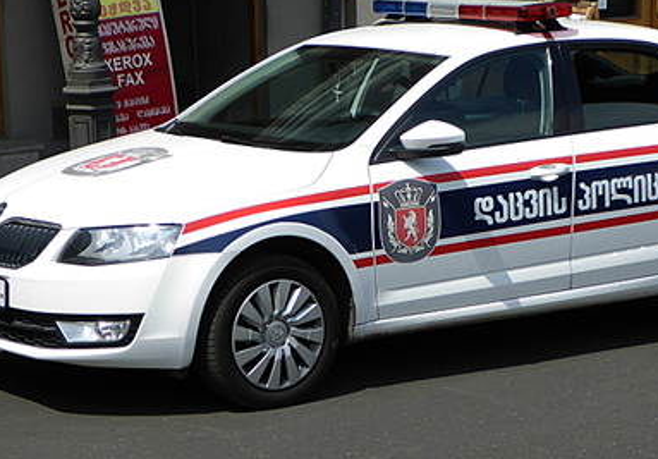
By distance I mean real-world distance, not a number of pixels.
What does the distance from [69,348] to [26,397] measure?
549 millimetres

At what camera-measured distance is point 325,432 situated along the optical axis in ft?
19.8

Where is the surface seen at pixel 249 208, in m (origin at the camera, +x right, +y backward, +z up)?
(-0.33, -6.18, 0.09)

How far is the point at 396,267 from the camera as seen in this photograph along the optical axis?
6524 millimetres

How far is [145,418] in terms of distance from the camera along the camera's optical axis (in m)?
6.21

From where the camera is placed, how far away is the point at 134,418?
621 cm

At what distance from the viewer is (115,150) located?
7.02 m

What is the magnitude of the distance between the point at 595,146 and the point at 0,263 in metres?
2.81

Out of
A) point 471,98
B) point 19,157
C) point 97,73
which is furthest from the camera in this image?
point 19,157

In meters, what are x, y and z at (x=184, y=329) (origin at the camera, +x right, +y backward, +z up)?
(-0.59, -6.04, -0.41)

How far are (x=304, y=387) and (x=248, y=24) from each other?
7.36 meters

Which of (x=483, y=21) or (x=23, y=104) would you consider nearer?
(x=483, y=21)

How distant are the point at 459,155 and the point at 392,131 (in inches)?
13.7

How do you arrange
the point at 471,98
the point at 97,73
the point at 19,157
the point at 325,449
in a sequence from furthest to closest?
the point at 19,157 → the point at 97,73 → the point at 471,98 → the point at 325,449

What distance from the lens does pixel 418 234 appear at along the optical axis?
655 cm

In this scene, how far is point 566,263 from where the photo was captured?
6982 millimetres

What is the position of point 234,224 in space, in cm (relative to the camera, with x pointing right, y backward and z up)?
(-39, -612, 2)

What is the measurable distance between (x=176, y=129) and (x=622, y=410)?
8.63 ft

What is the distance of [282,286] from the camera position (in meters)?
6.26

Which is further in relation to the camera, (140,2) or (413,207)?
(140,2)

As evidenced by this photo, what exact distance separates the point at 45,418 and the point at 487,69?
258 centimetres

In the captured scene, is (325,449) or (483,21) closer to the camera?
(325,449)

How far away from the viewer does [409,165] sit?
21.5 ft
